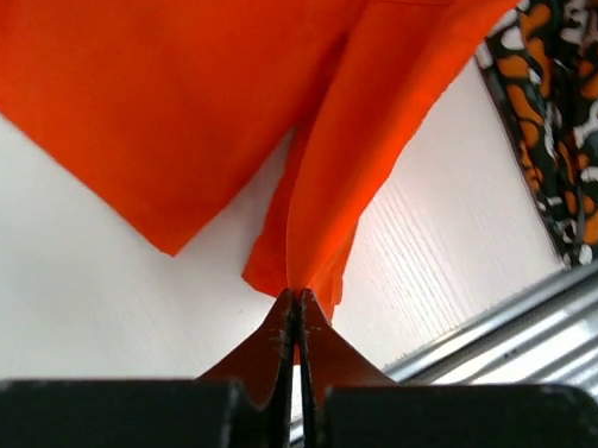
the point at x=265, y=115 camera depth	14 in.
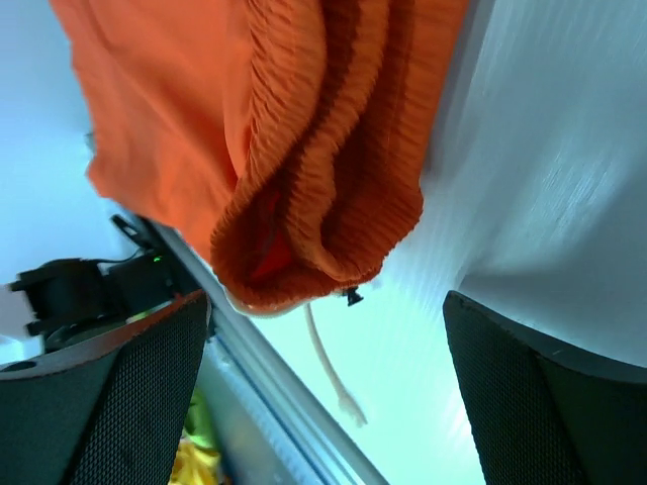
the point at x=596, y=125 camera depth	4 in.
